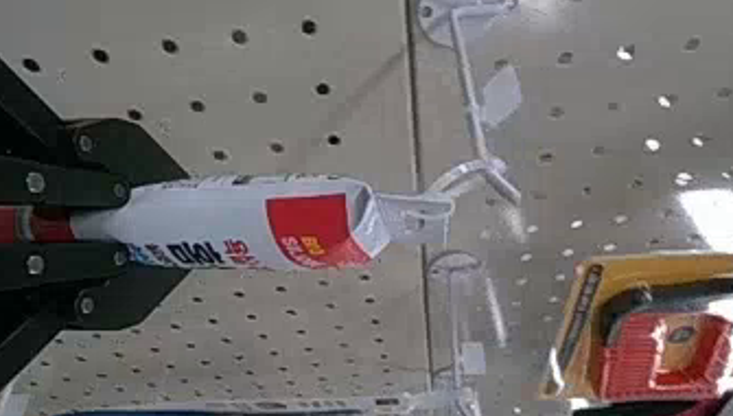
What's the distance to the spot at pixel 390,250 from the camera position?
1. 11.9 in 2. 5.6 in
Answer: 1. 11.9 in
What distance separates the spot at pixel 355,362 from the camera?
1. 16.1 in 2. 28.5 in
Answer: 1. 16.1 in
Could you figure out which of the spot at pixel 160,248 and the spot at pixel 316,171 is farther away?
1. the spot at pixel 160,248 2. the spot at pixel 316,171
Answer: 2. the spot at pixel 316,171
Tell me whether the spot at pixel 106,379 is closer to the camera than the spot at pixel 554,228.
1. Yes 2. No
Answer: 2. No
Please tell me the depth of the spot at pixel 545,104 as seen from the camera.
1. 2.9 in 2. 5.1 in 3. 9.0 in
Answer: 3. 9.0 in
